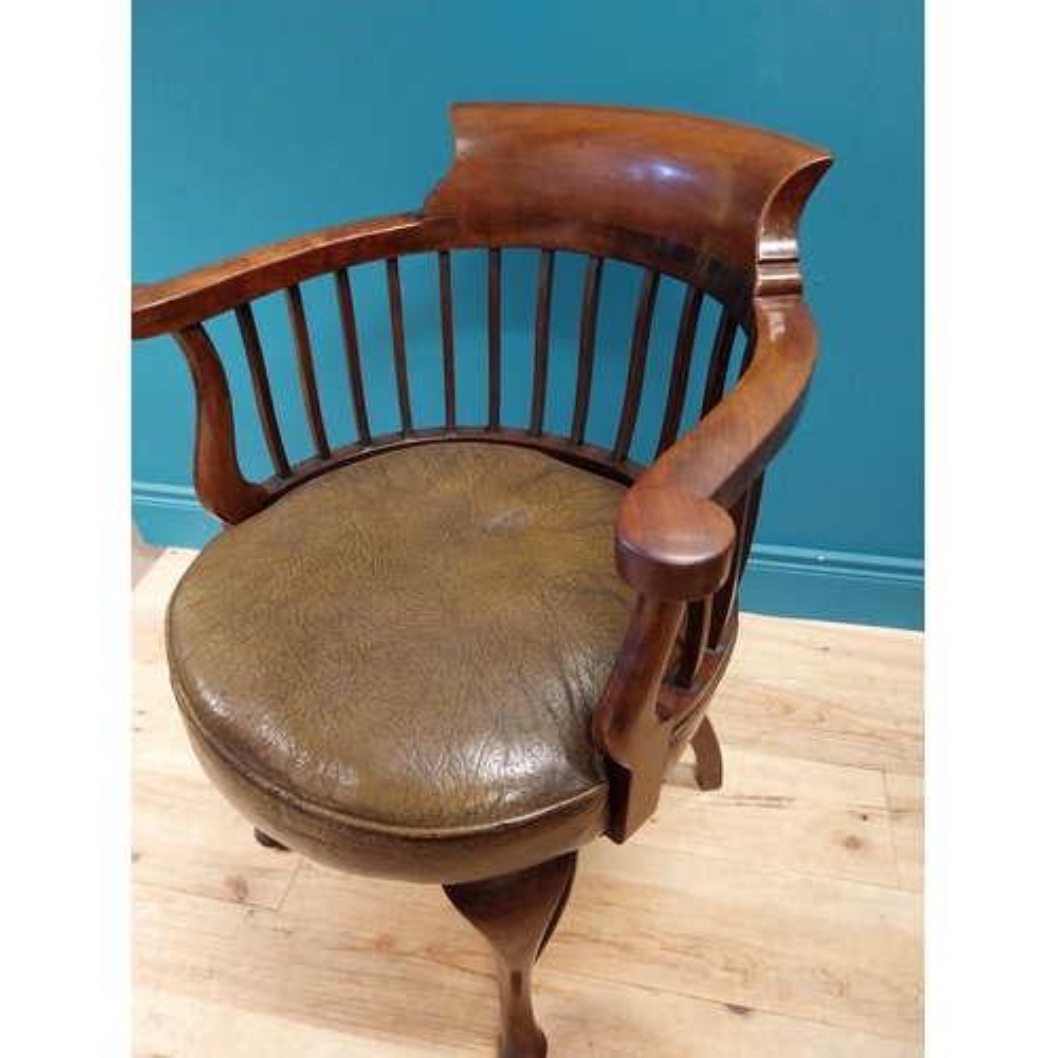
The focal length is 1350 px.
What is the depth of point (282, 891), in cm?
166.5
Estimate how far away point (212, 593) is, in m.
1.360
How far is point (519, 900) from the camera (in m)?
1.284
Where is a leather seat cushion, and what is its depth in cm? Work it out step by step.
Location: (409, 659)
Endpoints: (206, 769), (612, 553)
Apparent size = √((612 − 206)² + (769 − 553)²) = 460 px
True size ≈ 43.7 cm
Depth = focal length × true size / apparent size = 1350 × 43.7 / 460 = 128.3 cm
